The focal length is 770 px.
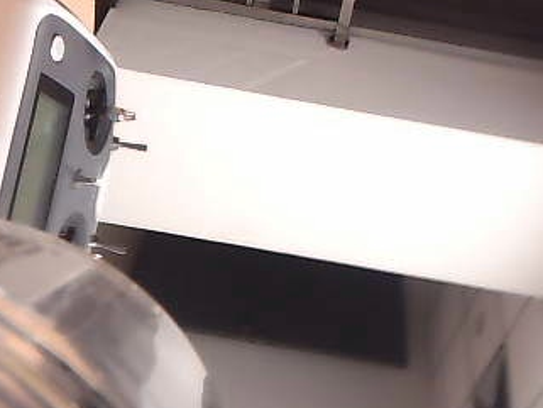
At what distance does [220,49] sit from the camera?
3.306 metres

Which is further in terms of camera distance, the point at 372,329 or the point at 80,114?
the point at 372,329

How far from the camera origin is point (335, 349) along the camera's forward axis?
16.520 feet

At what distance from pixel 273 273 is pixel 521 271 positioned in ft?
7.101

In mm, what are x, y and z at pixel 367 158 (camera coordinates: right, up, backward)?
(413, 196, -3268)

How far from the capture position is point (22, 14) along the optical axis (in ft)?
1.210

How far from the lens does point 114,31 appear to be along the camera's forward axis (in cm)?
330.3

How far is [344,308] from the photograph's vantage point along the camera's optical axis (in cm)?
522.7

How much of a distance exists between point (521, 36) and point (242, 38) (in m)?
1.279

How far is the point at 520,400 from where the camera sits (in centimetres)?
380.6

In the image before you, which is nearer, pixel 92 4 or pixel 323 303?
pixel 92 4

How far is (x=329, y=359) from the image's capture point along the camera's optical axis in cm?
499.4

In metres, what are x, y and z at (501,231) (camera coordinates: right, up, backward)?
(1.025, -0.120, -3.403)

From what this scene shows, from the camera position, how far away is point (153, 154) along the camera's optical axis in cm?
342.6

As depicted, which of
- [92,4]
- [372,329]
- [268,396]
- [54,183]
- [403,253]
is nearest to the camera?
[54,183]

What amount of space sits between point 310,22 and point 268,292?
2.336 m

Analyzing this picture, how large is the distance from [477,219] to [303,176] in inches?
31.27

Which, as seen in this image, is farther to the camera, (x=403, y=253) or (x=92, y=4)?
(x=403, y=253)

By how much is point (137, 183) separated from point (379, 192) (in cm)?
110.6

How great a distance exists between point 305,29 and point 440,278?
1.332 m

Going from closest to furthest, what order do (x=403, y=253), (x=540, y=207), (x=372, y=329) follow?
(x=540, y=207), (x=403, y=253), (x=372, y=329)

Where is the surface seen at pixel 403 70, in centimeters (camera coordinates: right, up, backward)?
(57.5, 58.3, -331.5)

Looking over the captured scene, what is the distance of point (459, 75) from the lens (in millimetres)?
3317
